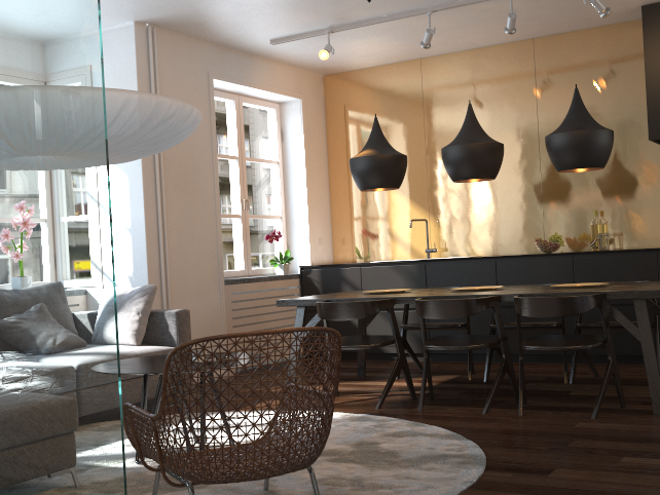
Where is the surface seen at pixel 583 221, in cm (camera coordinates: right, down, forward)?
(218, -22, 797)

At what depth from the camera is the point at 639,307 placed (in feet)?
16.9

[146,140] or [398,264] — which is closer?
[146,140]

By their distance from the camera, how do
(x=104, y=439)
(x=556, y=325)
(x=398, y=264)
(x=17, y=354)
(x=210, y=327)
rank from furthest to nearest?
1. (x=398, y=264)
2. (x=210, y=327)
3. (x=556, y=325)
4. (x=17, y=354)
5. (x=104, y=439)

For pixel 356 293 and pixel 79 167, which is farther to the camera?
pixel 356 293

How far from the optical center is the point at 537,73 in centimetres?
815

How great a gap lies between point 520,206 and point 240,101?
8.88ft

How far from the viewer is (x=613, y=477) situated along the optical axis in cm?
373

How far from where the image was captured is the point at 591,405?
5418mm

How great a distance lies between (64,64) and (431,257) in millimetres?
6564

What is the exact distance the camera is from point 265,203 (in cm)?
5598

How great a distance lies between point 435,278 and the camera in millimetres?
7889

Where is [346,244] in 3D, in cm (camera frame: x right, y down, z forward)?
(17, -2, 910)

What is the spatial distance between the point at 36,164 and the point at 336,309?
3.44m

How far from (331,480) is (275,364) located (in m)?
1.00

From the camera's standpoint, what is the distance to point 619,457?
13.3 feet

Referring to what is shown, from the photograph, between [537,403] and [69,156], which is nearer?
[69,156]

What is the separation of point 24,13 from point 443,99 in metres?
6.49

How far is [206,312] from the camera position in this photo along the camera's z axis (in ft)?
23.9

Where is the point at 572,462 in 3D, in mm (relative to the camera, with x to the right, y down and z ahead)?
(1051, 938, 4006)

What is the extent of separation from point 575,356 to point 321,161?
11.9ft

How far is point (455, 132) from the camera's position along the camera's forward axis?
336 inches

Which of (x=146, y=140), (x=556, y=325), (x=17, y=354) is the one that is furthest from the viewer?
(x=556, y=325)
